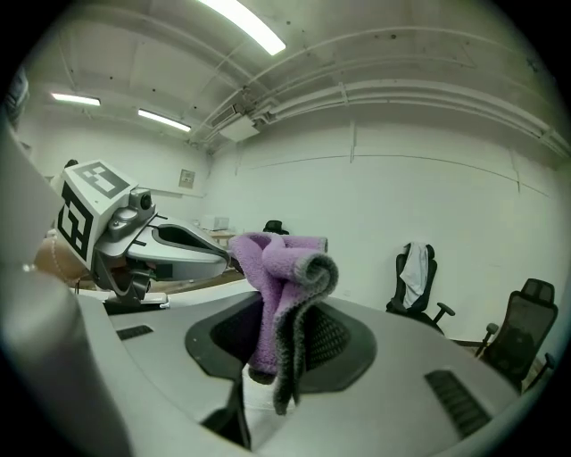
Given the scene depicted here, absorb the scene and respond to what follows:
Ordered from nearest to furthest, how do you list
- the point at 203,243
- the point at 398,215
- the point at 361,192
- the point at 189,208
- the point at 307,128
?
the point at 203,243 < the point at 398,215 < the point at 361,192 < the point at 307,128 < the point at 189,208

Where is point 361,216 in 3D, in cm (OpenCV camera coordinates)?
(93.1, -13.5, 152.4)

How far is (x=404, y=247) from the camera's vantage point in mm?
1156

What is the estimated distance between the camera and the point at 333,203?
1.744m

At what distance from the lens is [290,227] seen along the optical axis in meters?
2.130

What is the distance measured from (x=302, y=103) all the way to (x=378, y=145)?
3.886 feet

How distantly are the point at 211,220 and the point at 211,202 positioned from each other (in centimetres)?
190.5

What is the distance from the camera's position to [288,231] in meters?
2.141

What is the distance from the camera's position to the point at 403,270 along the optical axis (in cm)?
104.7

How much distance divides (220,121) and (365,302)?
3862mm

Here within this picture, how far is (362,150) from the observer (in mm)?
1504

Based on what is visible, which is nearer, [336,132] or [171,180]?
[336,132]

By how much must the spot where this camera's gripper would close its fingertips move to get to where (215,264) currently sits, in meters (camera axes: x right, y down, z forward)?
(-0.071, -0.012, 0.032)

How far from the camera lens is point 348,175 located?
64.02 inches

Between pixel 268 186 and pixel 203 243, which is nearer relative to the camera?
pixel 203 243

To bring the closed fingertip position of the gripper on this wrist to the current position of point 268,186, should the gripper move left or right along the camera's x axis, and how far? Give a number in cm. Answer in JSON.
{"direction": "left", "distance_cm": 30.0}

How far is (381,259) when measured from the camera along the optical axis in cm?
136.2

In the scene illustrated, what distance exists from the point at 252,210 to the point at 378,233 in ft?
7.278

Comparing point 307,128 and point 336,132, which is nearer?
point 336,132

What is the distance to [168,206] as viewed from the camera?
3356 millimetres

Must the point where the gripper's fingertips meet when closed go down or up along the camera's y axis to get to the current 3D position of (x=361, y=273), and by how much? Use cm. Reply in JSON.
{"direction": "down", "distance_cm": 51.6}

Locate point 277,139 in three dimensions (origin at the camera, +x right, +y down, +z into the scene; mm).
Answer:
(-151, -1725, 2383)

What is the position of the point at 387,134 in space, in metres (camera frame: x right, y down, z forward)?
(1.324, -1.210, 1.298)

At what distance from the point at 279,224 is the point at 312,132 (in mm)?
1627

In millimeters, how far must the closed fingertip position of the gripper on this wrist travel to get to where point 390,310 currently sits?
1530

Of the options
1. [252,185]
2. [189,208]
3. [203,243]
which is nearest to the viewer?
[203,243]

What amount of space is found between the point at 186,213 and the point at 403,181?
5.328m
